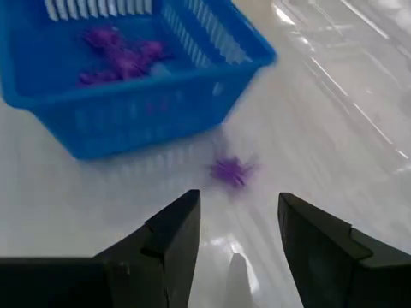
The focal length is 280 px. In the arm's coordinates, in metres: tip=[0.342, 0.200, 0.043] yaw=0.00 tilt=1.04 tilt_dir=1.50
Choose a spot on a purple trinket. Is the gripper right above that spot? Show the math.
Purple trinket: pixel (234, 169)
Going straight down, the gripper lands at: (229, 240)
Error right in the image ≈ 0.004 m
Error up in the image ≈ 0.043 m
Image right, in the arm's axes = (cos(yaw), sin(yaw)) = (cos(0.00), sin(0.00)) = (1.000, 0.000)
Image up, in the arm's axes = (-sin(yaw), cos(yaw)) = (0.000, 1.000)
Move = error right × image right + error up × image up = 0.004 × (1.000, 0.000) + 0.043 × (0.000, 1.000) = (0.004, 0.043) m
Target = tip + move = (0.342, 0.200) + (0.004, 0.043) = (0.346, 0.243) m
Distance to move = √(0.004² + 0.043²) = 0.043 m
Lined up (within 0.02 m)? 0.043 ≥ 0.02, so no
